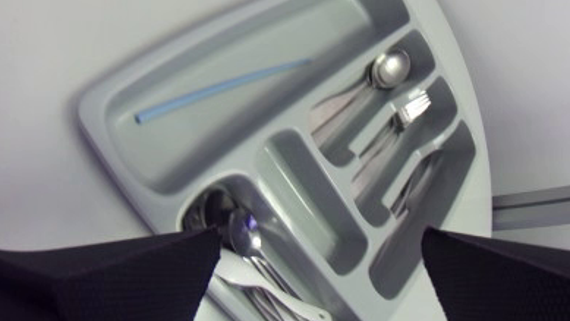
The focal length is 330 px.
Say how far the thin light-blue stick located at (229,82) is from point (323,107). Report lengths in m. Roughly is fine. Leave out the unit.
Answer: 0.10
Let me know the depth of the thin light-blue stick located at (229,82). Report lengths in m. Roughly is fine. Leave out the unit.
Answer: 0.26
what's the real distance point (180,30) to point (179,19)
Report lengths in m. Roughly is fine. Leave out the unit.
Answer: 0.01
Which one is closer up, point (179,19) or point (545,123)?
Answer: point (179,19)
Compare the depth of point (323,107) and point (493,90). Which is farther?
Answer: point (493,90)
